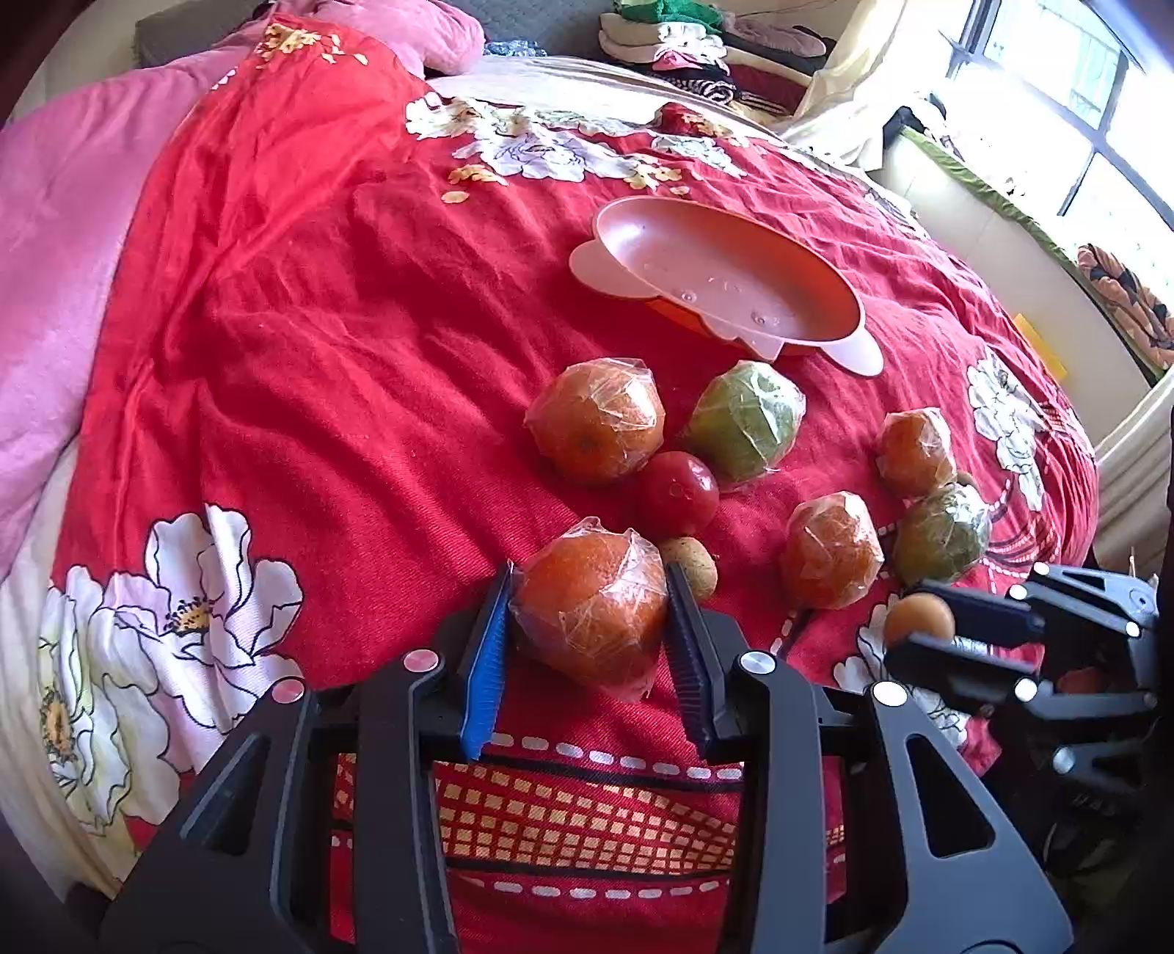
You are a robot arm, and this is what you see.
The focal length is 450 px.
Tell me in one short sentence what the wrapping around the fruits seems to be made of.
The wrapping seems to be clear plastic film.
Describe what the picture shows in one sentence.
A black gripper with blue pads holds a plastic-wrapped orange fruit over a red floral bedspread, with other fruits, an empty dish and a second gripper nearby.
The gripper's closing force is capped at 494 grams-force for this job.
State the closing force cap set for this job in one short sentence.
The closing force cap is 494 grams-force.
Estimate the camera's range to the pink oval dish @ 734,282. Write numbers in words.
Twenty-four centimetres
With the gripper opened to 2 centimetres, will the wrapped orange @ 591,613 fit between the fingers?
No
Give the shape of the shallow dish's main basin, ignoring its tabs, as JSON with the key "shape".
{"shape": "oval"}
